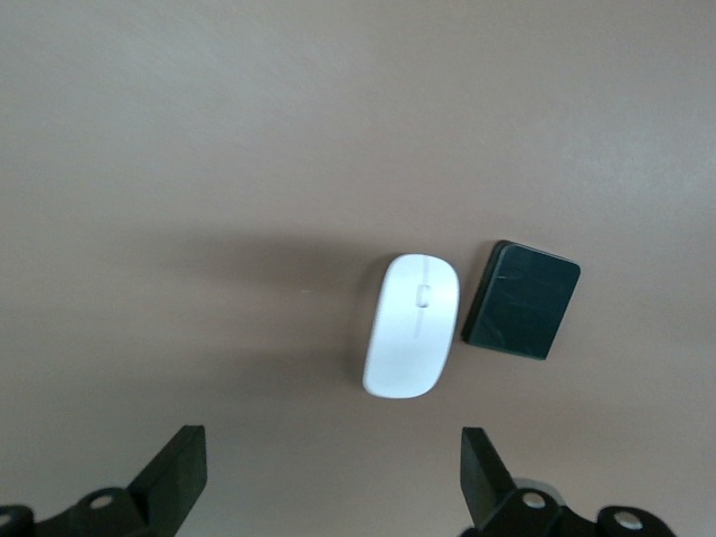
I'd like the real length of the mouse, please. Use millimeters. Answer in a sentence. -> I make the mouse about 113 mm.
